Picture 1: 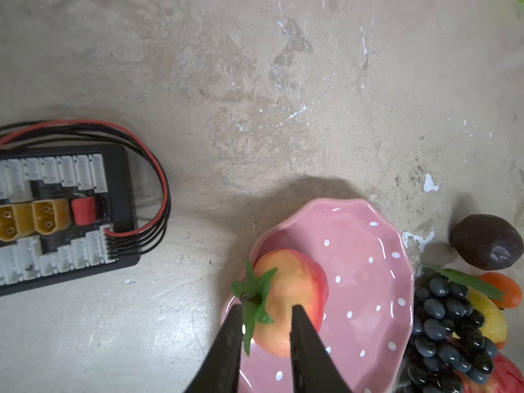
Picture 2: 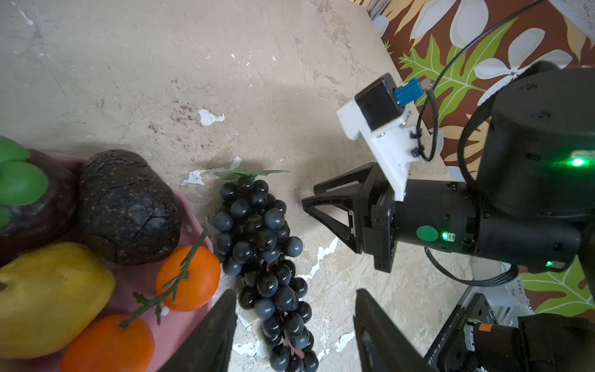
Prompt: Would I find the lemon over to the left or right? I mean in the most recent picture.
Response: Left

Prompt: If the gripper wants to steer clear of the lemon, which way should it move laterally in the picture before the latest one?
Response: Left

